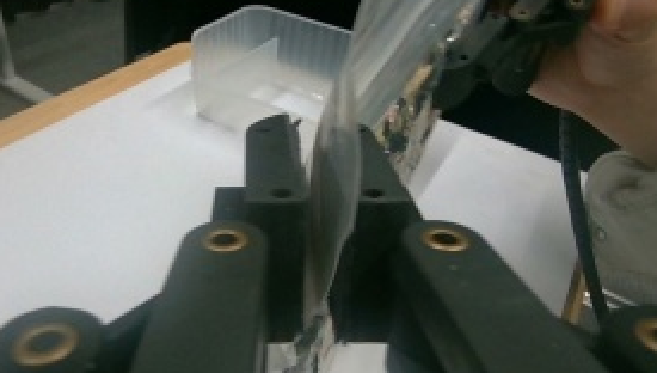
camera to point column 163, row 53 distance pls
about 72.7 centimeters
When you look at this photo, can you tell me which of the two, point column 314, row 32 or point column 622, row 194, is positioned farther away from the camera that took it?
point column 314, row 32
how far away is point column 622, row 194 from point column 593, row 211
about 3.1 centimeters
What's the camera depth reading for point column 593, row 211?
about 35.6 centimeters
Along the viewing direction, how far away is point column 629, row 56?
about 26.1 centimeters
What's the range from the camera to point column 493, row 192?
about 54.0 centimeters
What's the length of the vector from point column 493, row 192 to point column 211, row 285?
about 50.7 centimeters
